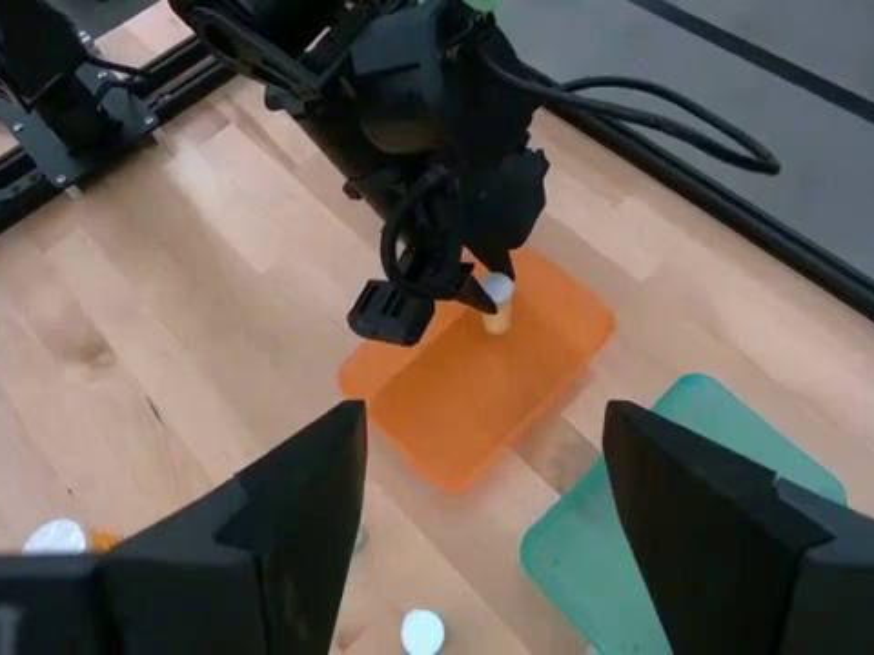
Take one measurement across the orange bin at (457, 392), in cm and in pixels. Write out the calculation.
Physical size ≈ 19.2 cm
Edge pixels: (390, 436), (573, 281)
Size in the image = √((573 - 390)² + (436 - 281)²) = 240 px
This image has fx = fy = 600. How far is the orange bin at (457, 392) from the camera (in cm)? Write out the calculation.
Distance = focal length × physical size / size in the image = 600 × 19.2 / 240 = 48.0 cm
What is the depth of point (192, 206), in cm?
60.7
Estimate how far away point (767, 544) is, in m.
0.06
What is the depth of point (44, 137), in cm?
62.3
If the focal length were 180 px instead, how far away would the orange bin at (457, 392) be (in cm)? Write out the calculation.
Distance = focal length × physical size / size in the image = 180 × 19.2 / 240 = 14.4 cm
